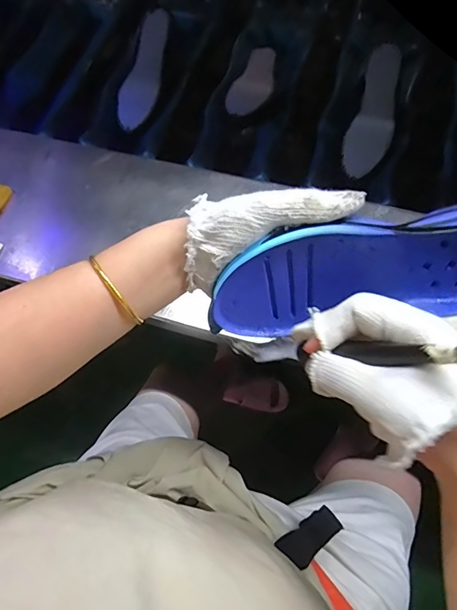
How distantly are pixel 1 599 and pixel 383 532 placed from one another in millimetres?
476

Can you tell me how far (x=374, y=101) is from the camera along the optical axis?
66.3 cm

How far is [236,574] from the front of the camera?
242 mm

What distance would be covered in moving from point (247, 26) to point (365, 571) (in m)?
0.90

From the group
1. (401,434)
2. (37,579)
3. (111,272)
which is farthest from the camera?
(111,272)

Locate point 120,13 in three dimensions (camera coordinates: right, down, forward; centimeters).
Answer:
(-21.7, -58.6, 86.8)

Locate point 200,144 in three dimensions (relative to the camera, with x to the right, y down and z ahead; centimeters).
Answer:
(-4.6, -26.7, 71.9)

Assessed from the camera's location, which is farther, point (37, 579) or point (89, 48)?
point (89, 48)

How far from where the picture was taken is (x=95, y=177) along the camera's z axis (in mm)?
646

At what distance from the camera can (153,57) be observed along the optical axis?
28.83 inches

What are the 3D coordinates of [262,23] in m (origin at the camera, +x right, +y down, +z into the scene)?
(0.067, -0.547, 0.839)

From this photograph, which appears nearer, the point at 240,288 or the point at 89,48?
the point at 240,288

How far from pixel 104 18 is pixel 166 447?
853mm

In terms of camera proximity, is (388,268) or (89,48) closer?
(388,268)

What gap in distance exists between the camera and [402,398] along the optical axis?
228mm

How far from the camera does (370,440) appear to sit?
108.5cm

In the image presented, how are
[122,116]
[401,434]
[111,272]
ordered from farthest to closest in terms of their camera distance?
1. [122,116]
2. [111,272]
3. [401,434]

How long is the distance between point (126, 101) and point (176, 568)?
0.73 m

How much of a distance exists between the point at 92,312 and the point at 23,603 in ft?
0.57

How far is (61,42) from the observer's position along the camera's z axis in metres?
0.85

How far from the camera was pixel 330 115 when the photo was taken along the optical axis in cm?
68.8

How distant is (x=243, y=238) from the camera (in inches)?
11.72

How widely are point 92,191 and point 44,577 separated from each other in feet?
1.80
